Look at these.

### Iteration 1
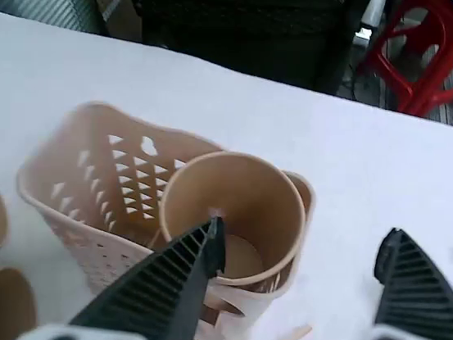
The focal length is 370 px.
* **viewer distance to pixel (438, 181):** 394 mm.
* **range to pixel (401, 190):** 386 mm.
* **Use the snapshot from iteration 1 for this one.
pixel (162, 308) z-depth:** 89 mm.

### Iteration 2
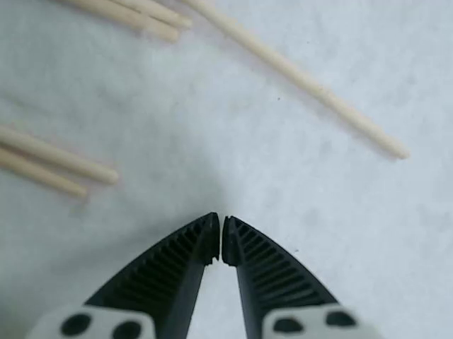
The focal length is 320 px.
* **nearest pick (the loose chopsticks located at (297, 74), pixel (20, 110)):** Pixel (20, 110).
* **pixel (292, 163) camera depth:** 155 mm.
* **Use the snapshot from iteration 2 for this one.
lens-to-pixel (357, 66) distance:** 157 mm.

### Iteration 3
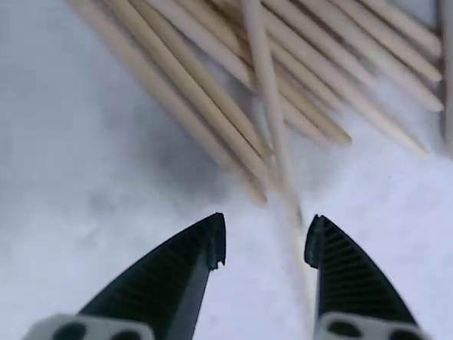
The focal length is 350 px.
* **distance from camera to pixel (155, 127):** 129 mm.
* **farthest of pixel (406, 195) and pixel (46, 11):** Pixel (406, 195).
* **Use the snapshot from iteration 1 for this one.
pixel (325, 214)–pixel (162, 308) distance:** 303 mm.

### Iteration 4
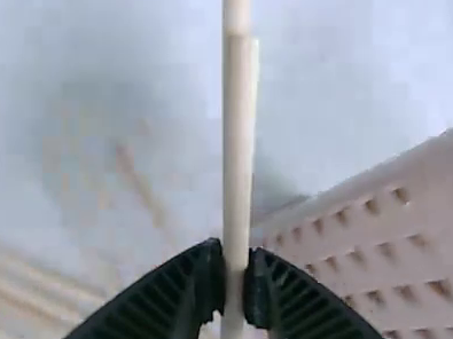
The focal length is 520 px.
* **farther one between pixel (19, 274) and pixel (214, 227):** Pixel (214, 227).
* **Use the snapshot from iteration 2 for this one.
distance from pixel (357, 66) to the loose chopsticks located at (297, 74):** 33 mm.
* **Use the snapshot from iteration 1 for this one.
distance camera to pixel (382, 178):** 392 mm.
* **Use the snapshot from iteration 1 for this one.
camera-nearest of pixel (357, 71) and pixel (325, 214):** Pixel (325, 214).
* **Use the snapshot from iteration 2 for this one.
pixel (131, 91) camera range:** 131 mm.
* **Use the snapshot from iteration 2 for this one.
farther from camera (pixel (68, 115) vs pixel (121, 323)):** Pixel (68, 115).
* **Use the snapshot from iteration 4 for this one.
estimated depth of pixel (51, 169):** 252 mm.
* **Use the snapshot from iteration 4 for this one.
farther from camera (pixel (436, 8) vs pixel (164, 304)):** Pixel (436, 8).
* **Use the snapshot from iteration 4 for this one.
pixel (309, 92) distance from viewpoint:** 316 mm.
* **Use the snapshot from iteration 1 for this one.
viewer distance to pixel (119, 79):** 439 mm.
